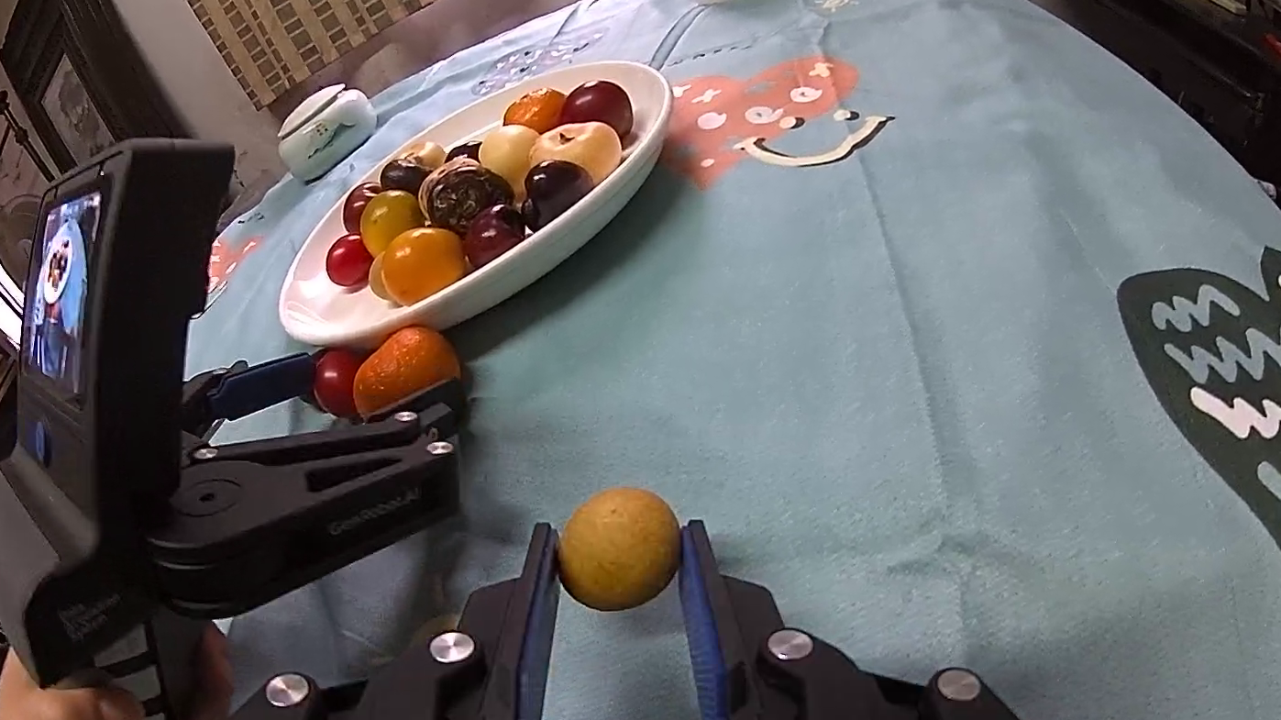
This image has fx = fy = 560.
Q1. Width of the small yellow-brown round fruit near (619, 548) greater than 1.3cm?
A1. Yep

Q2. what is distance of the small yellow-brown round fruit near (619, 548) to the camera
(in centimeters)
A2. 10.7cm

